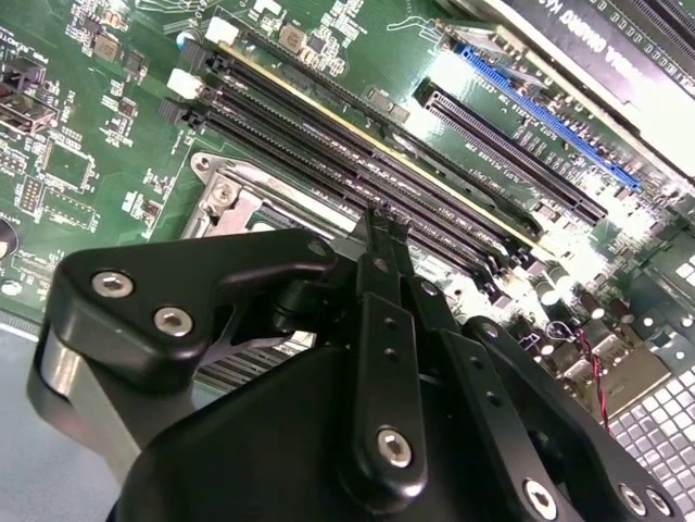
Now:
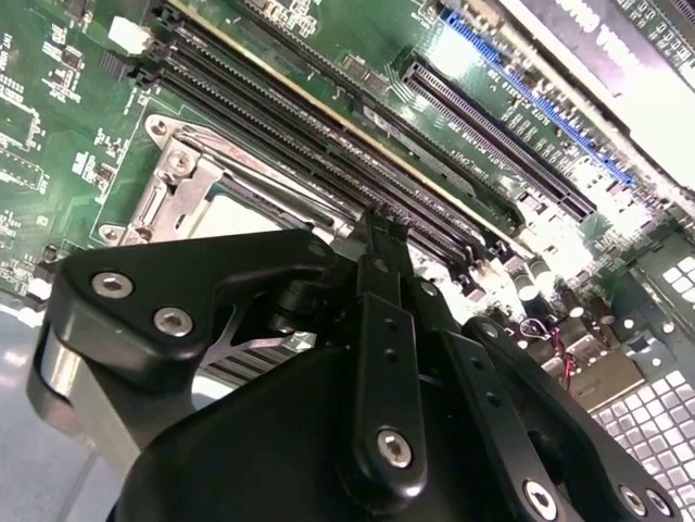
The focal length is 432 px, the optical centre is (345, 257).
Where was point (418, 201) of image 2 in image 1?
[442, 217]
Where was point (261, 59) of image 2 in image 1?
[305, 95]
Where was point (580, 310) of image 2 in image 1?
[601, 311]
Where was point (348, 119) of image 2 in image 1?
[380, 144]
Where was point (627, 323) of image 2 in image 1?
[646, 321]
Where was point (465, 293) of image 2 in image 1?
[491, 300]
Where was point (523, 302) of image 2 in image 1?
[546, 308]
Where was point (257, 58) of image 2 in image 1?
[303, 95]
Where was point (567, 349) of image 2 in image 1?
[592, 350]
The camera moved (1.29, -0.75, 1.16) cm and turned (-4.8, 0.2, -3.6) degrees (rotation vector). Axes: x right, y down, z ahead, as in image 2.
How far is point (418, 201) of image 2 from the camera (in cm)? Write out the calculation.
Match in image 1: (442, 217)
Lens distortion: small
With the camera's turn undone = (442, 217) rotated by (4.8, -0.2, 3.6) degrees = (445, 186)
Shift in x = 445 − 418 = 27 px
Pixels from centre = 445 − 345 = 100 px
Depth = (focal length × move right − pixels from centre × move ahead) ÷ shift = (432 × 1.29 − 100 × 1.16) ÷ 27 = (557.28 − 116) ÷ 27 = 441.28 ÷ 27 = 16.3 cm
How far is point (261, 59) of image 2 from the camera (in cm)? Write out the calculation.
Match in image 1: (305, 95)
Lens distortion: small
With the camera's turn undone = (305, 95) rotated by (4.8, -0.2, 3.6) degrees = (314, 50)
Shift in x = 314 − 261 = 53 px
Pixels from centre = 314 − 345 = -31 px
Depth = (focal length × move right − pixels from centre × move ahead) ÷ shift = (432 × 1.29 − (-31) × 1.16) ÷ 53 = (557.28 − (-35.96)) ÷ 53 = 593.24 ÷ 53 = 11.2 cm
